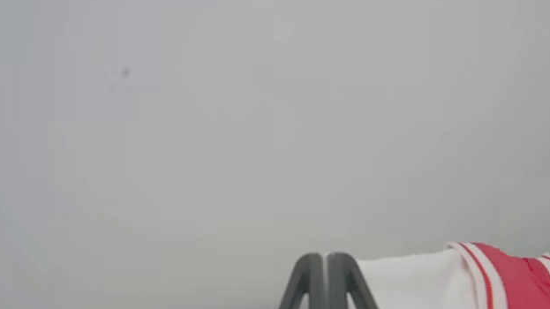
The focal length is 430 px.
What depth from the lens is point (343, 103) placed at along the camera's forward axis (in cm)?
46.1

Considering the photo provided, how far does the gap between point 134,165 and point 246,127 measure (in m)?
0.126

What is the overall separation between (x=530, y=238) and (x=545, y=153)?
0.533 feet

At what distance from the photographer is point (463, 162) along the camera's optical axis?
20.38 inches

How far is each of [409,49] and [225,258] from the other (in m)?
0.339

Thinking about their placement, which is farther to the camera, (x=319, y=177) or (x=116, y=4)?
(x=319, y=177)

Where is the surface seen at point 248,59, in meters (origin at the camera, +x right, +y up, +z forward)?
(-0.023, 0.089, 0.428)

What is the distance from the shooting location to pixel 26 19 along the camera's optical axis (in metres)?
0.394

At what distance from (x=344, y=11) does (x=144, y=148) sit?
9.60 inches

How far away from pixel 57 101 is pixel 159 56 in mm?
107

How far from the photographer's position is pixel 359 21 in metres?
0.418

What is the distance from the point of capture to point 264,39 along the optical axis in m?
0.419

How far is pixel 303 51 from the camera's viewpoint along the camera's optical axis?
1.405ft

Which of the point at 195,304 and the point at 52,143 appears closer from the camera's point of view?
the point at 52,143

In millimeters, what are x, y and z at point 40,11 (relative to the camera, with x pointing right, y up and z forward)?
(-192, 118, 392)

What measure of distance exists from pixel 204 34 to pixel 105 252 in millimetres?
300

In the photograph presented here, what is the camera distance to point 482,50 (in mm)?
440

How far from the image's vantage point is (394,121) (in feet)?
1.564

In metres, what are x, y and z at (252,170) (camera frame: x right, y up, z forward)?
(-0.025, -0.019, 0.496)

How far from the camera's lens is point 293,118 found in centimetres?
46.6

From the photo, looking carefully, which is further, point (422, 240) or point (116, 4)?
point (422, 240)
